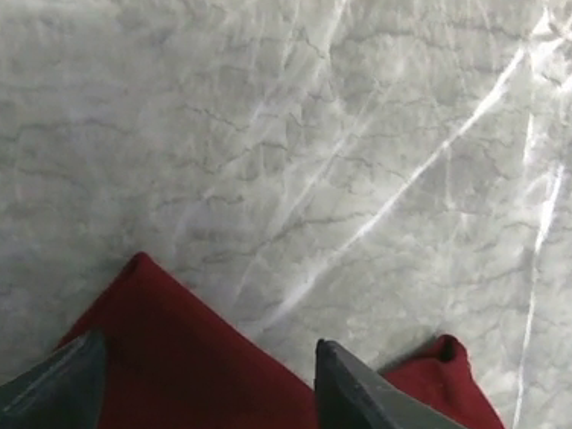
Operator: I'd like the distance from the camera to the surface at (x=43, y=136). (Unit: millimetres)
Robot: About 137 millimetres from the camera.
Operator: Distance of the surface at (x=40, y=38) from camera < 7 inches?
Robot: yep
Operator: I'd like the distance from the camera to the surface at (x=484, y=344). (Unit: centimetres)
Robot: Somewhere near 22.0 centimetres.
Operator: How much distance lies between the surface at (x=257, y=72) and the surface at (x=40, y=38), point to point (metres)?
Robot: 0.055 metres or so.
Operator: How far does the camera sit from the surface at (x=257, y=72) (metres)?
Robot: 0.162 metres or so.
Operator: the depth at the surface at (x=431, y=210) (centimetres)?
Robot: Around 19.9 centimetres.
